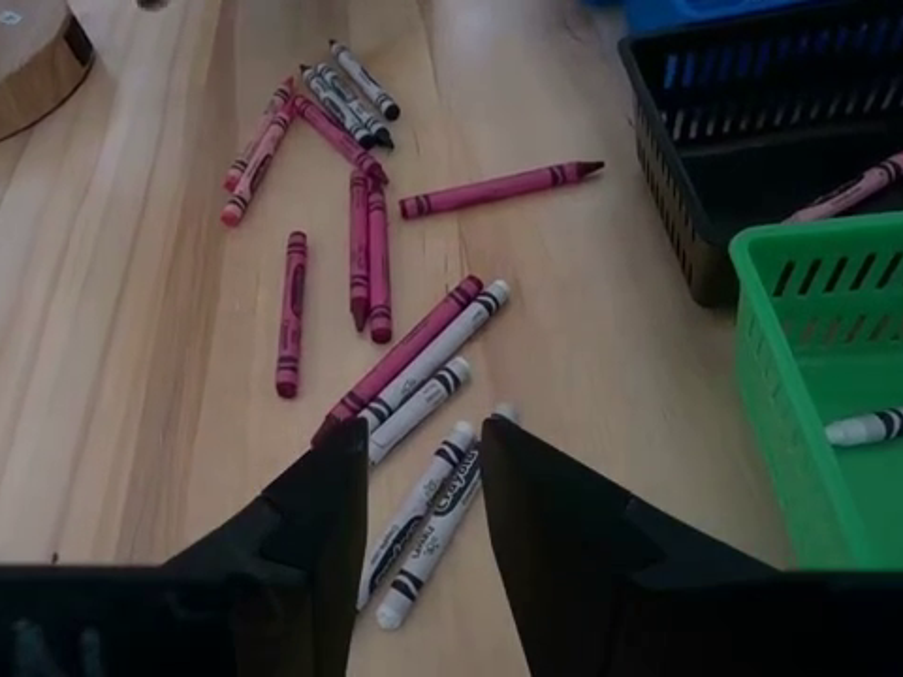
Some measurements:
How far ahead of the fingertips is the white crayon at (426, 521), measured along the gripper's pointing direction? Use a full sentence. Moving straight along its axis, the tool tip reaches the level of the white crayon at (426, 521) after 7.0 centimeters.
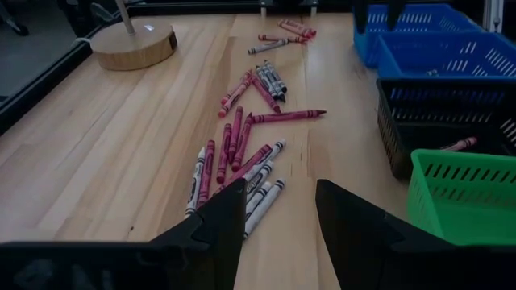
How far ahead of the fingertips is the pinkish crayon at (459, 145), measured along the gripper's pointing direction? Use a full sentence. Moving straight along its axis, the tool tip reaches the level of the pinkish crayon at (459, 145) after 16.2 centimeters.
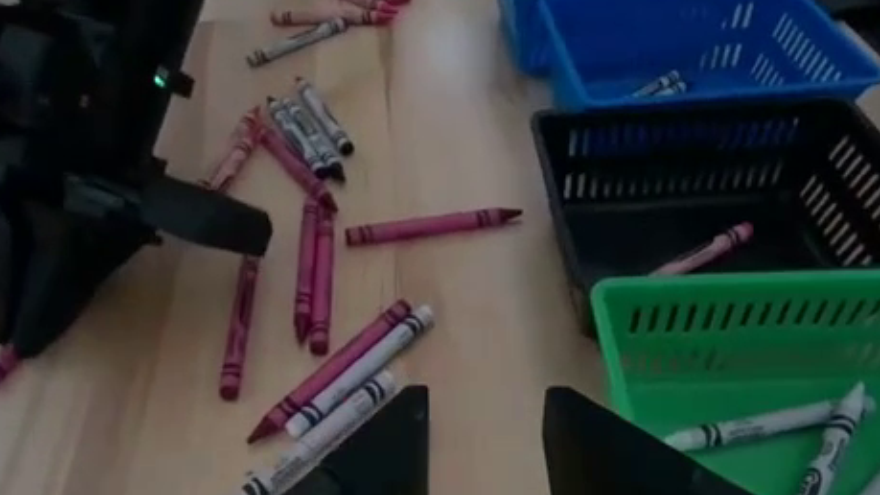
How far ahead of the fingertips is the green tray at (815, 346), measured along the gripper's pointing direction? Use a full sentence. Moving straight along its axis, the tool tip reaches the level of the green tray at (815, 346) after 13.3 centimeters.
